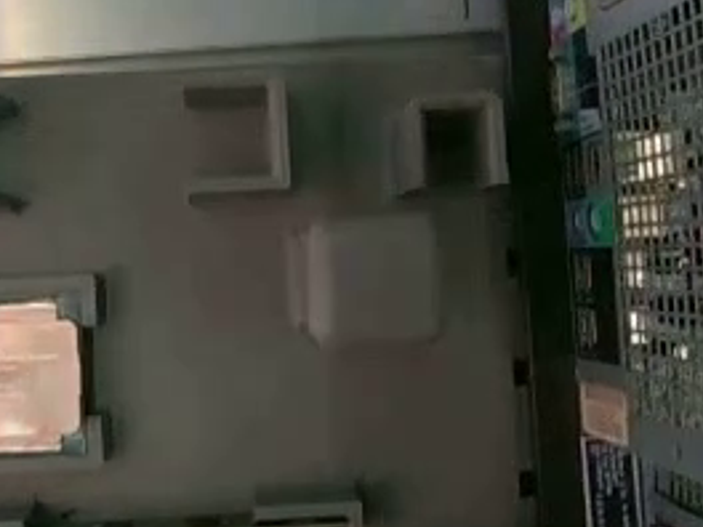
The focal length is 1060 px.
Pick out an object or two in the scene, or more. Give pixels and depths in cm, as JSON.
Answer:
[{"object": "cpu", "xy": [17, 373], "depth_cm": 34.2}, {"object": "tray", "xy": [185, 288], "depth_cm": 36.4}]

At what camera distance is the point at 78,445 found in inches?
13.68

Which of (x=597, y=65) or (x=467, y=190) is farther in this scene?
(x=467, y=190)

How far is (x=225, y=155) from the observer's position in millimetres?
365

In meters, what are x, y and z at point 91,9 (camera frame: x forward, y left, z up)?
(0.366, 0.092, 0.091)

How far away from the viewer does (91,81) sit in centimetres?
35.9

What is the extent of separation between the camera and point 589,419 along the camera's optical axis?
36.4 cm

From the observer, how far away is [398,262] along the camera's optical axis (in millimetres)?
233

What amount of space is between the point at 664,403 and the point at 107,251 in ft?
0.603

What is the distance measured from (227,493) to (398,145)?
133 mm

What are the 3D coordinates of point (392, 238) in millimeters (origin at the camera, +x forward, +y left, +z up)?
(233, -9, 6)

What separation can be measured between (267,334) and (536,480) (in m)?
0.106

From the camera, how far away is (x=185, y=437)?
1.194 feet

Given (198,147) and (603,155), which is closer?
(603,155)

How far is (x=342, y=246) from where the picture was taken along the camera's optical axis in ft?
0.761

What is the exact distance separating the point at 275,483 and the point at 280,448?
0.47 inches

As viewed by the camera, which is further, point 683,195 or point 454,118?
point 454,118

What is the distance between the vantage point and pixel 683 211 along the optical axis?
285 millimetres
